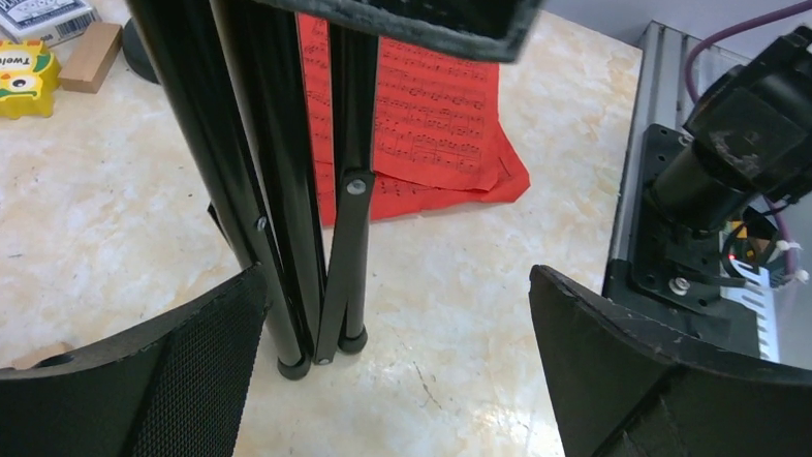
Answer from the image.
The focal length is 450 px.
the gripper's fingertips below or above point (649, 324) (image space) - Above
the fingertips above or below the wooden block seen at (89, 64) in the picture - Below
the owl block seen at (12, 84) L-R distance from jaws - Left: 28.4 centimetres
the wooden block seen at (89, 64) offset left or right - Left: 25.0 centimetres
